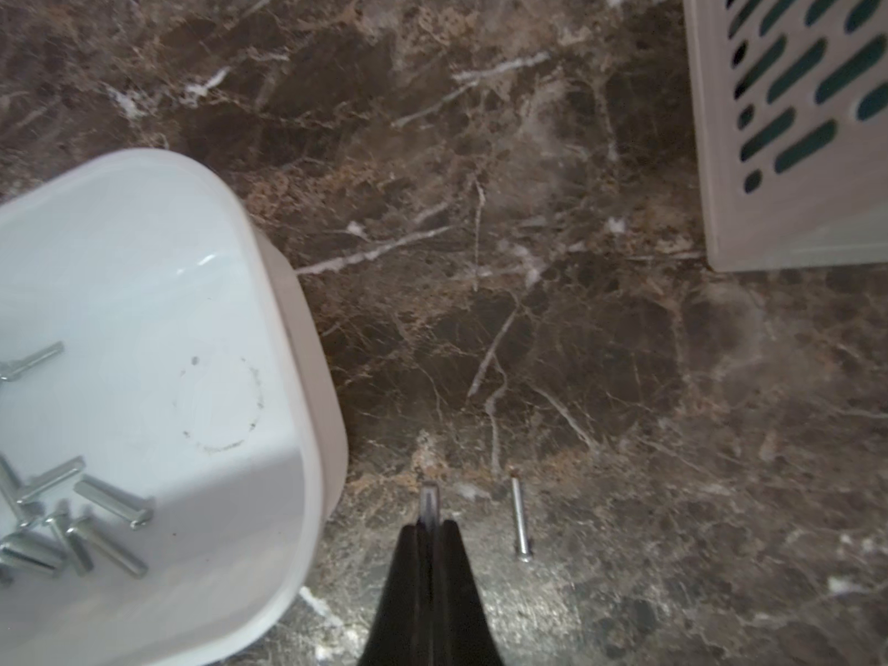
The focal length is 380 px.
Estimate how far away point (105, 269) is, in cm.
18.4
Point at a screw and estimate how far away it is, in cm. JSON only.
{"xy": [82, 525], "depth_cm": 19.2}
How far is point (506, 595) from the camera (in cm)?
16.7
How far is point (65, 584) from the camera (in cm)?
19.3
